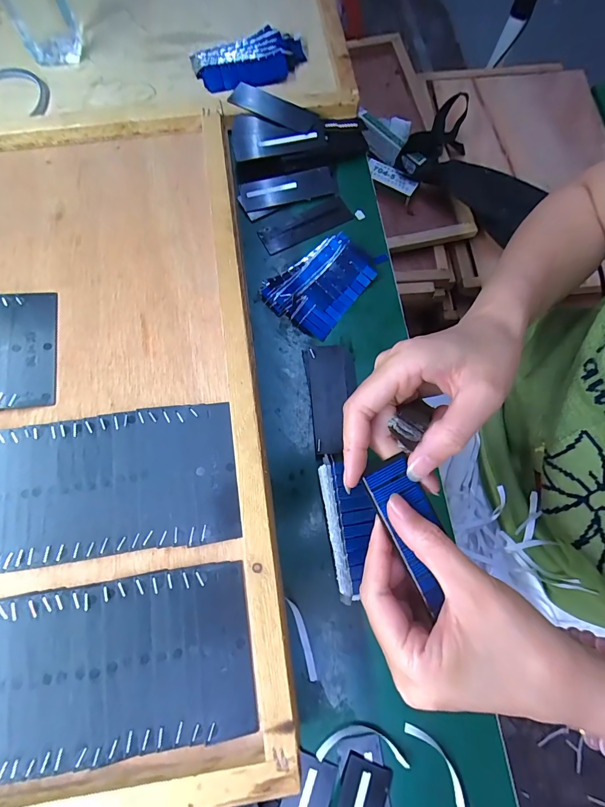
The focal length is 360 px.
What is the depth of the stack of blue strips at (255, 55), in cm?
38.5
